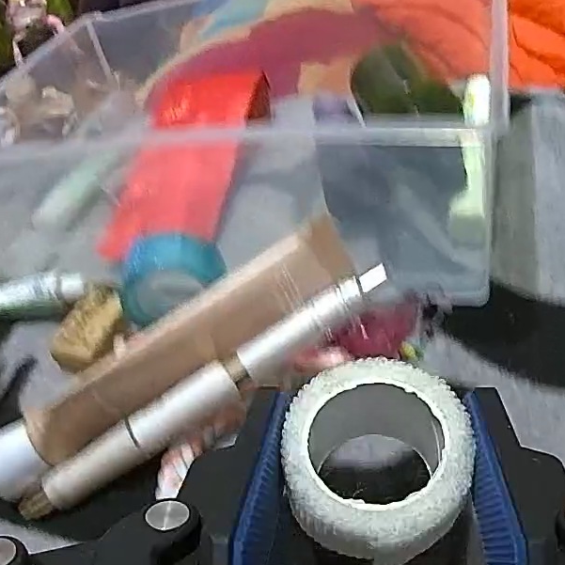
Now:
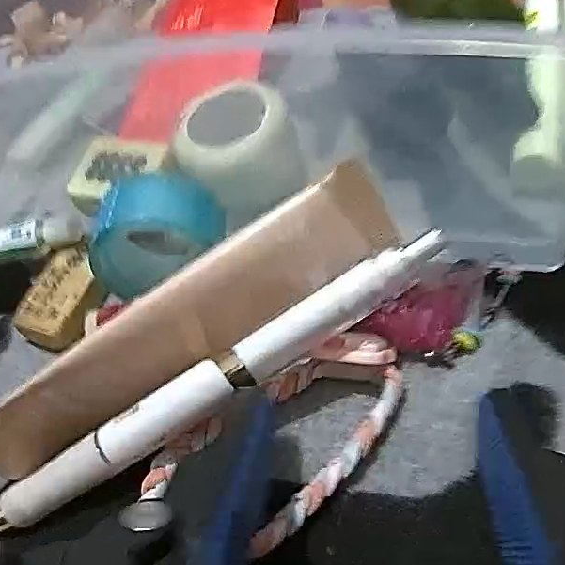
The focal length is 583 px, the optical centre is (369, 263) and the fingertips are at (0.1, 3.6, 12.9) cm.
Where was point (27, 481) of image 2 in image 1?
[68, 468]
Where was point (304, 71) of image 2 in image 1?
[275, 157]
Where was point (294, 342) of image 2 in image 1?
[281, 351]
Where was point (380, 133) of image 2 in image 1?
[343, 198]
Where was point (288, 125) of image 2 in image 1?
[267, 195]
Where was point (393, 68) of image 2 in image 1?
[349, 153]
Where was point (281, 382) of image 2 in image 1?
[272, 382]
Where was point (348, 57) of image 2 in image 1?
[314, 144]
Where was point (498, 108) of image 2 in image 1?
[436, 178]
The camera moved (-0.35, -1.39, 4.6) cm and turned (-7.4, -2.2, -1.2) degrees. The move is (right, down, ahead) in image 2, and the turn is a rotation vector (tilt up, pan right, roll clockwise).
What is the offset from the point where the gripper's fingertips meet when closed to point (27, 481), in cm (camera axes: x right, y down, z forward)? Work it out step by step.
In image 1: (68, 468)
Lens distortion: significant, but it mostly cancels in the depth
Without the rotation = (68, 468) rotated by (7.4, 2.2, 1.2) degrees = (102, 378)
Parallax in y = 378 - 481 = -103 px
Pixels from centre = 378 - 263 = 115 px
Depth = (focal length * move down - pixels from centre * move ahead) / parallax = (583 * (-1.39) - 115 * 4.6) / (-103) = (-810.37 - 529) / (-103) = -1339.37 / (-103) = 13.0 cm
Right of the camera ~ -9.3 cm
Down from the camera ~ 5.9 cm
Offset = (right, down, depth) - fingertips = (-9.3, 5.9, 13.0) - (0.1, 3.6, 12.9) = (-9.4, 2.3, 0.1) cm
Is that point where the fingertips would close? no
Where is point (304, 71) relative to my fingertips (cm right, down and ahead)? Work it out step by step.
In image 1: (275, 157)
Lens distortion: small
Without the rotation = (275, 157) rotated by (7.4, 2.2, 1.2) degrees = (298, 76)
Parallax in x = 298 - 304 = -6 px, too small to triangulate
Depth ~ 11.5 cm
Right of the camera = (x - centre x) * depth / focal length = (304 - 369) * 11.5 / 583 = -1.3 cm
Down from the camera = (y - centre y) * depth / focal length = (71 - 263) * 11.5 / 583 = -3.8 cm
Offset = (right, down, depth) - fingertips = (-1.3, -3.8, 11.5) - (0.1, 3.6, 12.9) = (-1.4, -7.4, -1.4) cm
Is that point where the fingertips would close? no
